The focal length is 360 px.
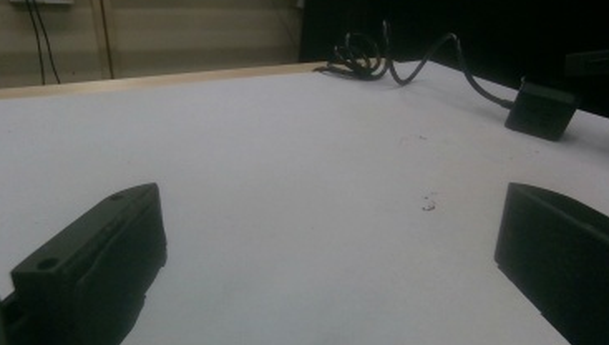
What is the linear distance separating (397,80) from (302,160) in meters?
0.294

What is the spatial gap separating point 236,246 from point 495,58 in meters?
0.883

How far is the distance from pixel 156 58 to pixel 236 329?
1.484m

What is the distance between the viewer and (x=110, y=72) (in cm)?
133.8

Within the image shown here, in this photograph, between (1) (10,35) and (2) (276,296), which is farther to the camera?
(1) (10,35)

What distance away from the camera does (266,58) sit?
69.27 inches

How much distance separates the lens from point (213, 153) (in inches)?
11.52

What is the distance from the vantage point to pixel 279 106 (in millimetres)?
399

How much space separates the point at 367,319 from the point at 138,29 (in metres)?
1.470

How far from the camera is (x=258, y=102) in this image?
404 mm

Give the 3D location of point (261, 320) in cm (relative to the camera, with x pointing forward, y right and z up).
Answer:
(16.6, -2.0, -6.9)

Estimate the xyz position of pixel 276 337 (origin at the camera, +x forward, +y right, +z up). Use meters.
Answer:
(0.160, -0.013, -0.074)

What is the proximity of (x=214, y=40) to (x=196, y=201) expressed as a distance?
1.474 m

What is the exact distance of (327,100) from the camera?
43.7 cm

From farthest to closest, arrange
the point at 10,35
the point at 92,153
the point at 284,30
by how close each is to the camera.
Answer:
the point at 284,30 → the point at 10,35 → the point at 92,153

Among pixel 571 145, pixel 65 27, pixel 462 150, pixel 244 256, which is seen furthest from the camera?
pixel 65 27

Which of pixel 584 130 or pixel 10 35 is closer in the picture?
pixel 584 130

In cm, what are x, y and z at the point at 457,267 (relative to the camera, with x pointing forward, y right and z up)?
(21.6, 9.1, -5.7)

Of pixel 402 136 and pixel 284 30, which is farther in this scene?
pixel 284 30

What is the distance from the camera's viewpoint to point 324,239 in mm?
222

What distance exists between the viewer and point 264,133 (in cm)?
33.7

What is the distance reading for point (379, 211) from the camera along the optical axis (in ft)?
0.836

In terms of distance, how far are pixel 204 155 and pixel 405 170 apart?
16.9cm
